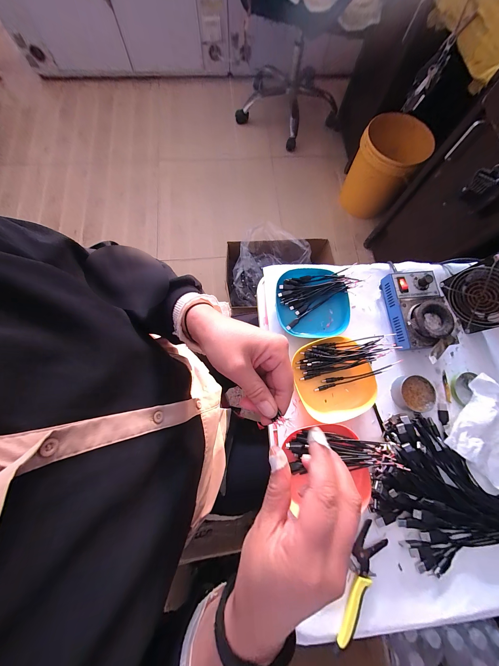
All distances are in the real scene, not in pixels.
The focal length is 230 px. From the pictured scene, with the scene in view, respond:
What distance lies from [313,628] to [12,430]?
48.9 centimetres

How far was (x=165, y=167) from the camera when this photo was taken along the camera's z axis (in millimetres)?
1174

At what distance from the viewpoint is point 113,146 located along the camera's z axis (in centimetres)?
116.9

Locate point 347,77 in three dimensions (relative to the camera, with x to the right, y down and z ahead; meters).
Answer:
(0.578, -1.498, 1.342)

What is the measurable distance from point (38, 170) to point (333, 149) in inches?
60.34

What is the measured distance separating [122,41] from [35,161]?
789 mm

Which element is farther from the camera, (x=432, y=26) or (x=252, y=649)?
(x=432, y=26)

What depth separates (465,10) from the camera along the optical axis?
565 millimetres

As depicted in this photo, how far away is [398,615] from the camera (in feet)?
1.13

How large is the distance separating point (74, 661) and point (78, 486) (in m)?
0.09

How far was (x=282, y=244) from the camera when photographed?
0.74 metres

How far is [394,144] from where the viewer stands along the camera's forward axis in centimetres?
96.2

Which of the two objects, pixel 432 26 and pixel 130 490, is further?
pixel 432 26

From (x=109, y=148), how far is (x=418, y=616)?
6.112 ft

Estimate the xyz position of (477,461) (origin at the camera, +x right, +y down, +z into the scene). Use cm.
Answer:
(38.5, 21.6, 38.4)

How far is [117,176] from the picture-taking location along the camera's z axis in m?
1.19

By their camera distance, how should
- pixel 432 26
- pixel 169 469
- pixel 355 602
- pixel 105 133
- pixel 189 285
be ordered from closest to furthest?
1. pixel 169 469
2. pixel 189 285
3. pixel 355 602
4. pixel 432 26
5. pixel 105 133

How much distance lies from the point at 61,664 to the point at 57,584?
0.04 meters

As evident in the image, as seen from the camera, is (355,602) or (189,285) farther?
(355,602)

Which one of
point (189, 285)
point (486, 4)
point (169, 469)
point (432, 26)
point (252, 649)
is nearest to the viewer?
point (252, 649)

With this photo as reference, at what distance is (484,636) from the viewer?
0.58m

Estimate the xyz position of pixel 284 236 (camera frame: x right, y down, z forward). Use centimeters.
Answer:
(11.8, -32.4, 76.7)

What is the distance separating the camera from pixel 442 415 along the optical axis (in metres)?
0.42
